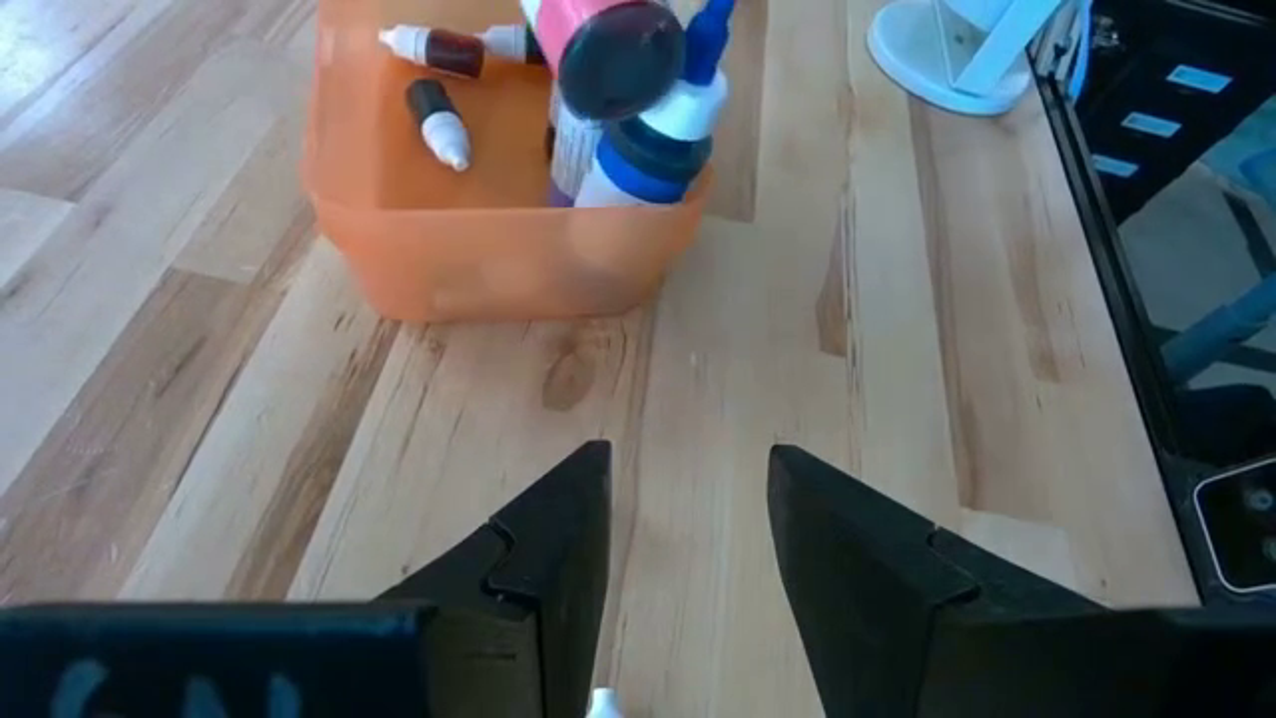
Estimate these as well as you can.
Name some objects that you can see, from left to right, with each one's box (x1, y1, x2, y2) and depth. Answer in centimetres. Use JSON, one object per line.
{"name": "orange plastic bin", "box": [303, 0, 708, 321], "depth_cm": 19.9}
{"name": "small dropper bottle", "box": [379, 24, 484, 78], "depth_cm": 30.1}
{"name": "white glue bottle", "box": [407, 80, 471, 172], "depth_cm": 27.7}
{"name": "white glue bottle", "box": [546, 84, 604, 207], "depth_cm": 23.5}
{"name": "white glue bottle", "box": [574, 0, 734, 207], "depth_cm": 20.0}
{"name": "white lamp base", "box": [867, 0, 1031, 116], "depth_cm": 39.4}
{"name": "black drawer cabinet", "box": [1077, 0, 1276, 223], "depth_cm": 51.3}

